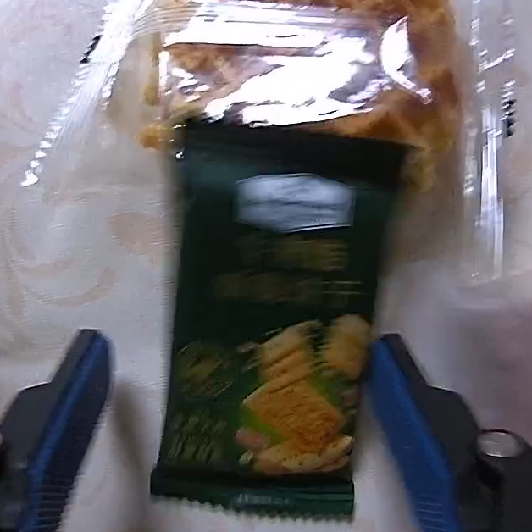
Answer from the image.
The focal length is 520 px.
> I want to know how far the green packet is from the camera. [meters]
The camera depth at the green packet is 0.118 m.
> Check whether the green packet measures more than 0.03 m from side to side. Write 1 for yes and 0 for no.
1
